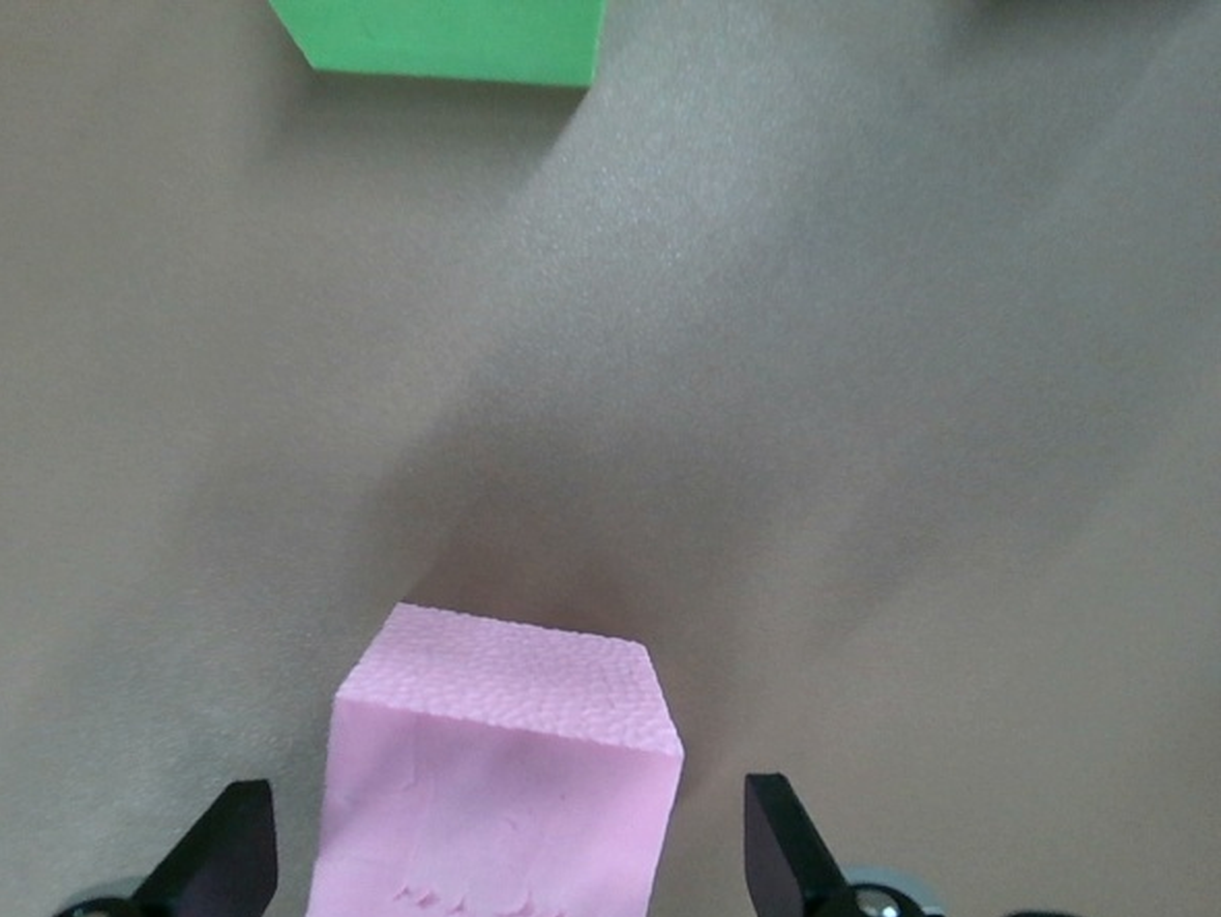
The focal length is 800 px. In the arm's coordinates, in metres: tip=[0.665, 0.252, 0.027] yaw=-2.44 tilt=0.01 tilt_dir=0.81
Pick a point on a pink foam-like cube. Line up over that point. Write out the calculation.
Pink foam-like cube: at (505, 756)
Going straight down, the gripper lands at: (510, 791)
Offset right in the image ≈ 0.001 m
Offset up in the image ≈ 0.020 m
Image right, in the arm's axes = (cos(yaw), sin(yaw)) = (cos(-2.44), sin(-2.44)) = (-0.764, -0.645)
Image up, in the arm's axes = (-sin(yaw), cos(yaw)) = (0.645, -0.764)
Move = offset right · image right + offset up · image up = 0.001 · (-0.764, -0.645) + 0.020 · (0.645, -0.764) = (0.012, -0.016) m
Goal = tip + move = (0.665, 0.252) + (0.012, -0.016) = (0.677, 0.236) m
Distance to move = √(0.012² + (-0.016)²) = 0.02000 m
Lined up already (within 0.02 m)? 0.02000 ≥ 0.02, so no
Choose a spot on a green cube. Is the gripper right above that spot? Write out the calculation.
Green cube: at (543, 42)
Going straight down, the gripper lands at: (510, 791)
Offset right in the image ≈ 0.008 m
Offset up in the image ≈ 0.149 m
Image right, in the arm's axes = (cos(yaw), sin(yaw)) = (cos(-2.44), sin(-2.44)) = (-0.764, -0.645)
Image up, in the arm's axes = (-sin(yaw), cos(yaw)) = (0.645, -0.764)
Move = offset right · image right + offset up · image up = 0.008 · (-0.764, -0.645) + 0.149 · (0.645, -0.764) = (0.090, -0.119) m
Goal = tip + move = (0.665, 0.252) + (0.090, -0.119) = (0.755, 0.133) m
Distance to move = √(0.090² + (-0.119)²) = 0.149 m
Lined up (within 0.02 m)? 0.149 ≥ 0.02, so no
